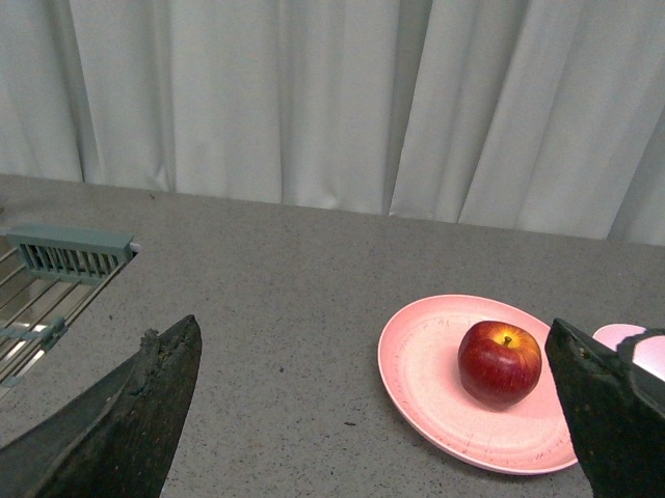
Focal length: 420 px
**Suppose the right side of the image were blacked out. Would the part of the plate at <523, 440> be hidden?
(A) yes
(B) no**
(A)

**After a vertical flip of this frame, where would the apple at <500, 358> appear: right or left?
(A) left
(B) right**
(B)

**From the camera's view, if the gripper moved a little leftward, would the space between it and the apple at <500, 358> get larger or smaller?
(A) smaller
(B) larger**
(B)

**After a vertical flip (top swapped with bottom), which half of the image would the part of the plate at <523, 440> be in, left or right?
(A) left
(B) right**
(B)

